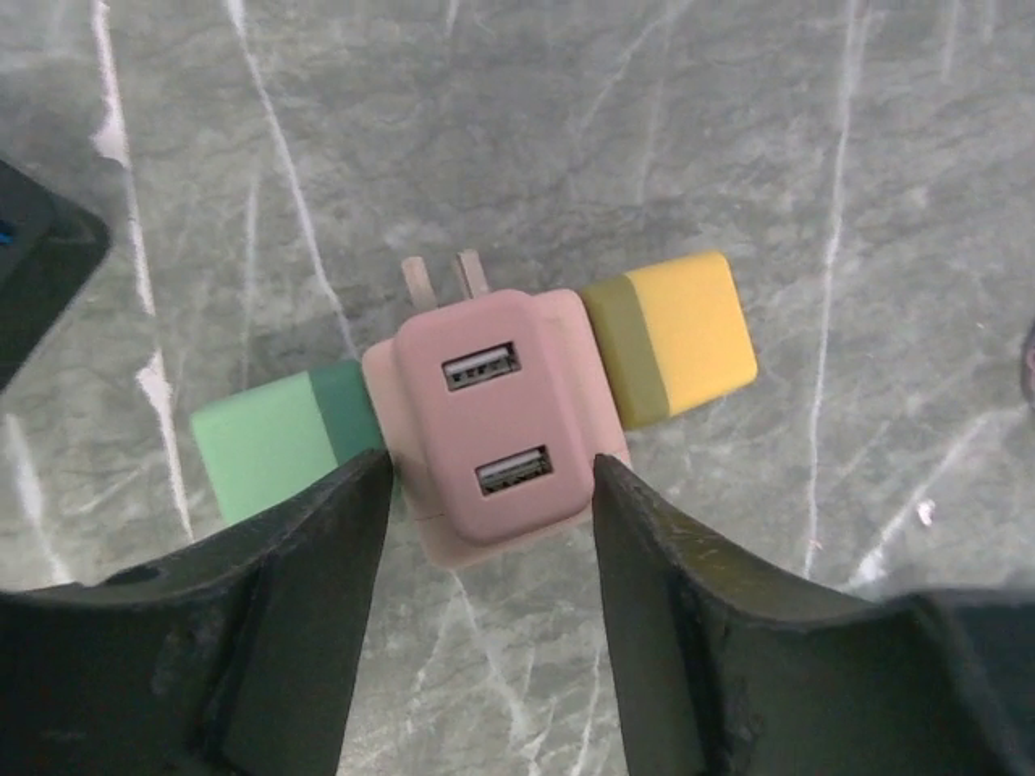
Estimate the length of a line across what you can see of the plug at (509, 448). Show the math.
Real size ≈ 5.9 cm
Opposite edges: (461, 302), (539, 537)
Apparent size = √((539 − 461)² + (537 − 302)²) = 248 px
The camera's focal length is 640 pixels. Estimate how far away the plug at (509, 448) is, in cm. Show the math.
Distance = focal length × real size / apparent size = 640 × 5.9 / 248 = 15.2 cm
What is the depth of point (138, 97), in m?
0.187
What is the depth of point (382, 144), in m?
0.201
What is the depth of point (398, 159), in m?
0.202
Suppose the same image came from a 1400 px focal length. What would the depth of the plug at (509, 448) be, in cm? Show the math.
Distance = focal length × real size / apparent size = 1400 × 5.9 / 248 = 33.3 cm
